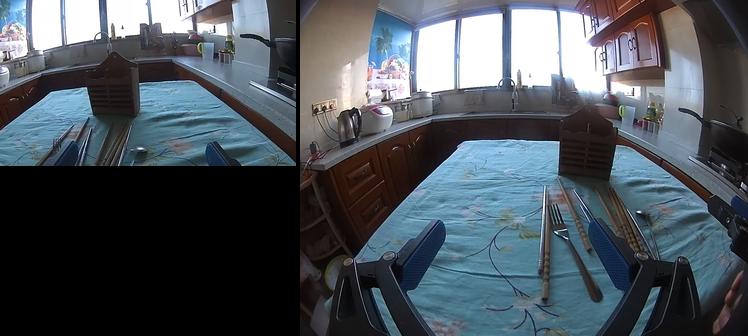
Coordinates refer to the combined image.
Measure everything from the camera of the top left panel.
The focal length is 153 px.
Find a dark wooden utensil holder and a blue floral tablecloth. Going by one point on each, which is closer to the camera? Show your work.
Dark wooden utensil holder: pixel (113, 90), depth ≈ 41.8 cm
Blue floral tablecloth: pixel (187, 126), depth ≈ 35.6 cm
Depths: 35.6 < 41.8
Closer: blue floral tablecloth
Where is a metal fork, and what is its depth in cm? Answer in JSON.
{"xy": [57, 144], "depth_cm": 30.6}
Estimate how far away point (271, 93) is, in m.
0.347
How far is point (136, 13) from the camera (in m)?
1.924
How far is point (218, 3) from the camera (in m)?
0.839
